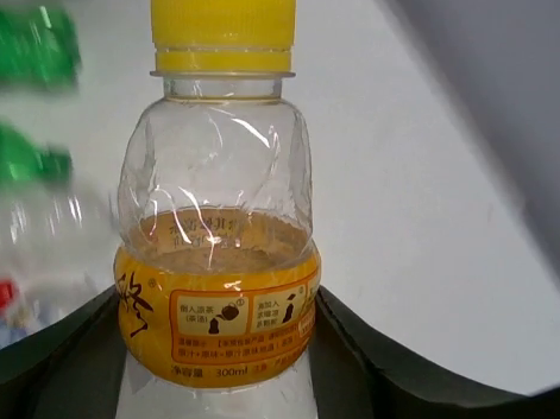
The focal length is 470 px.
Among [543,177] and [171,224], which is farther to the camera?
[543,177]

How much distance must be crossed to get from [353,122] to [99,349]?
0.40 meters

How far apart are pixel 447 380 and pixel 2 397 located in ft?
0.23

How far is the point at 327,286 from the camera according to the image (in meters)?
0.43

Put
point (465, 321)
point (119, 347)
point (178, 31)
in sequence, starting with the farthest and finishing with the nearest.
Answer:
point (465, 321), point (119, 347), point (178, 31)

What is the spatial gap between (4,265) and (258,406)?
1.126ft

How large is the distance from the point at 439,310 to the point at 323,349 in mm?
363

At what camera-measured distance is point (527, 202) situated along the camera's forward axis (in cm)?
50.0

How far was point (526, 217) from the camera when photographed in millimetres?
496

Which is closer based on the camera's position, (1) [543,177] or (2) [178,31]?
(2) [178,31]

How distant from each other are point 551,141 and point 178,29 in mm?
439

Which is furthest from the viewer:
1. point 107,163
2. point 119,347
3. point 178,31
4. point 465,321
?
point 465,321

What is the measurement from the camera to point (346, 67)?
48.2cm

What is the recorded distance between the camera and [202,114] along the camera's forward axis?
0.10 meters

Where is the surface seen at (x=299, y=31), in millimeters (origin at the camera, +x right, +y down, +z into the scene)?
(18, -177, 480)

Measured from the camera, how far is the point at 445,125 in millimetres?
491

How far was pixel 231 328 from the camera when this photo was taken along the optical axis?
99 millimetres

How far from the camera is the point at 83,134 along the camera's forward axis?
41.4cm

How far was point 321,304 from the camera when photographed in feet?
0.42

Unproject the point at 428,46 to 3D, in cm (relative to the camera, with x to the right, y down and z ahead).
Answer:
(15.5, -17.0, 51.6)

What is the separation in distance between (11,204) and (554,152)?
1.605 feet

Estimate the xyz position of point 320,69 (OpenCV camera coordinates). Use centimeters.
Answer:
(3.9, -13.8, 47.6)
